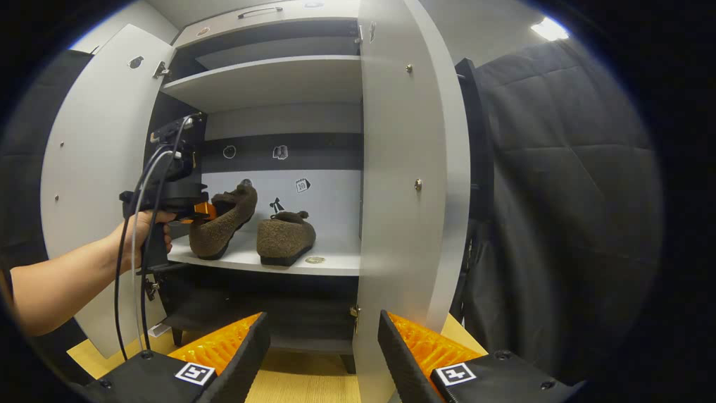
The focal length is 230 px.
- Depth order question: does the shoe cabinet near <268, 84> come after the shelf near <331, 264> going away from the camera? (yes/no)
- Yes.
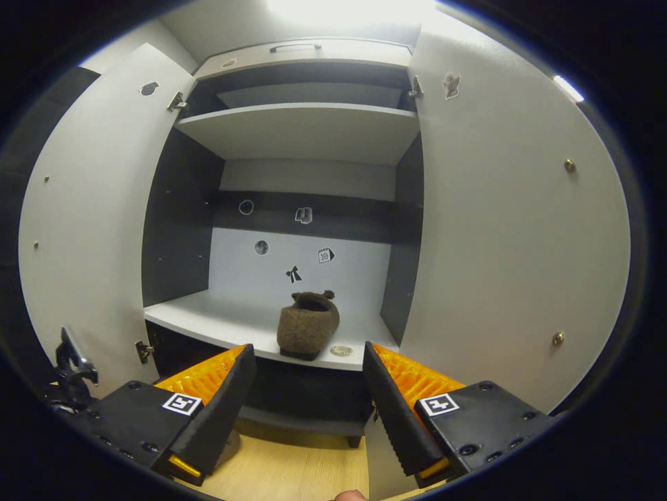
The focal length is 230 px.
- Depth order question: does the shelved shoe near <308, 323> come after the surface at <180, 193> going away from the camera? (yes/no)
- No.
